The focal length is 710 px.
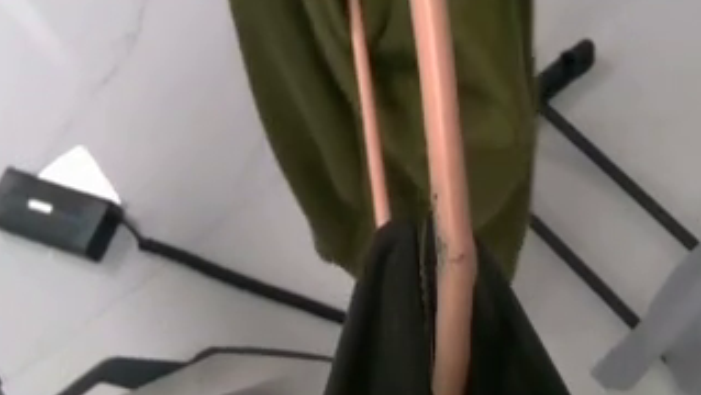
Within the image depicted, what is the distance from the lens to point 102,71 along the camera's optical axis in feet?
4.222

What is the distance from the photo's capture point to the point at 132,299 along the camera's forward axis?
3.579 feet

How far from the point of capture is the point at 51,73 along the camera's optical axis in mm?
1299

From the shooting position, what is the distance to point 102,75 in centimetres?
128.4

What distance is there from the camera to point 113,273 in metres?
1.113

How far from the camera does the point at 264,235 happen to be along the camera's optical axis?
43.87 inches

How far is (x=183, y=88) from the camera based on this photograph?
1.251 meters

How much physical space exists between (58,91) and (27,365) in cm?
49.3

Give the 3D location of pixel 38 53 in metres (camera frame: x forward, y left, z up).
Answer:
(1.320, 0.564, 0.260)

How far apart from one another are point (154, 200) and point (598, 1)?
0.809 m

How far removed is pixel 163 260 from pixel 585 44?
0.741 metres

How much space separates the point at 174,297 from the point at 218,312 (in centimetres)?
7.5

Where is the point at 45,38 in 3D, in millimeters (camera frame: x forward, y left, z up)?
(1336, 558, 291)

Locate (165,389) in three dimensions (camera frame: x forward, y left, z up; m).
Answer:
(0.783, 0.205, -0.215)

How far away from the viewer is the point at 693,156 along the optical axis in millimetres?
1073

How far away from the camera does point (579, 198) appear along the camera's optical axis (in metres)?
1.070
